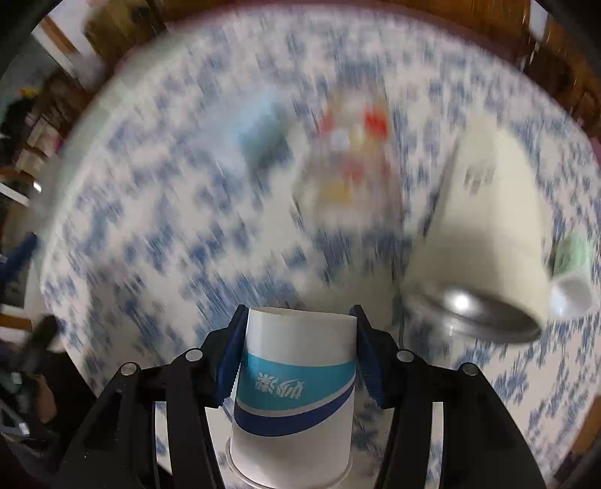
Q1. What distance is the paper cup at pixel (296, 391) from the camera at?
A1. That's 7.8 cm.

Q2. Point (315, 111) or point (422, 320), which one's closer?
A2. Looks like point (422, 320).

Q3. Which of these is closer to the viewer: point (322, 383) or the worktop at pixel (150, 210)?
A3. Closer: point (322, 383)

Q4. distance camera point (115, 277)
A4. Maybe 19.6 cm.

Q5. Can you tell how far point (143, 104) is from the camera?
A5. Its depth is about 29.3 cm.

Q6. What's the z-distance of point (289, 332) from the camera?
A6. Point (289, 332) sits about 8.6 cm away.

Q7. Say the depth of point (342, 389).
A7. It's 8.3 cm away.

Q8. If I drew a straight line from point (422, 320) to point (289, 332), how long would it be?
A8. I get 10.9 cm.

